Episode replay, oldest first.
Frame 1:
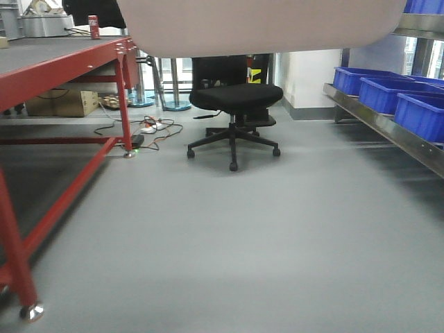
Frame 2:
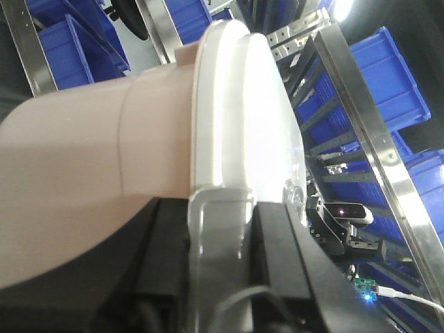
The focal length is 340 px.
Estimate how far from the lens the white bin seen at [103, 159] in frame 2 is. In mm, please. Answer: 120 mm.
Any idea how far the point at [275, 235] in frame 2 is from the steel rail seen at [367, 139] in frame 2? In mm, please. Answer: 981 mm.
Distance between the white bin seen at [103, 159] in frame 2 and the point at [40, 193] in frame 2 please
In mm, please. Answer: 30 mm.
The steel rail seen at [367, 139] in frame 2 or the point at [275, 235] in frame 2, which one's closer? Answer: The point at [275, 235] in frame 2.
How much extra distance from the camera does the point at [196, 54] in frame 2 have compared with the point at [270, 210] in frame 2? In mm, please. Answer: 31 mm.
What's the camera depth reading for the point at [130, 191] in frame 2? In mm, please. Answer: 116 mm.
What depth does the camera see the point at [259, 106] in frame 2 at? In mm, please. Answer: 122 mm.
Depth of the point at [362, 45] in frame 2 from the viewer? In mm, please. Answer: 1122 mm.
